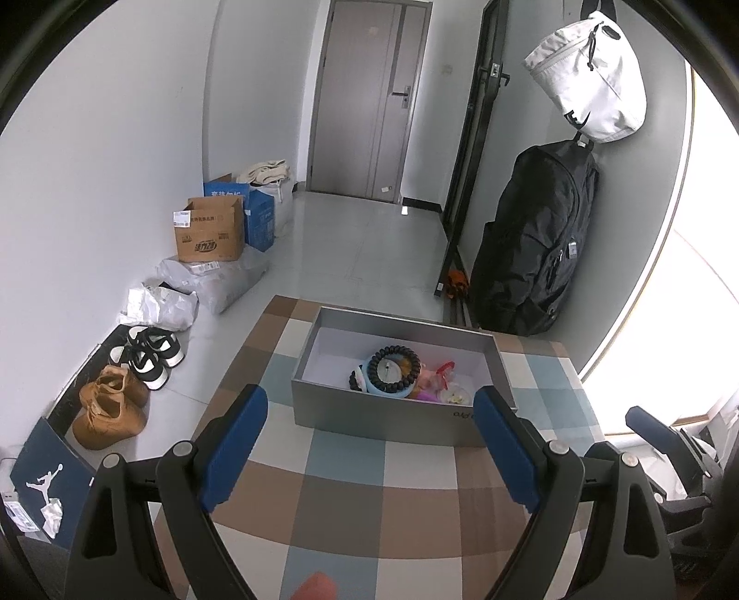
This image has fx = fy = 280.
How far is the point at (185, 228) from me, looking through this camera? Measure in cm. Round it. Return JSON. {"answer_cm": 87}
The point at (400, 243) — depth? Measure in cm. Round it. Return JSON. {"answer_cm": 167}
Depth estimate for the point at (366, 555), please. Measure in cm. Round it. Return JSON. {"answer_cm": 15}
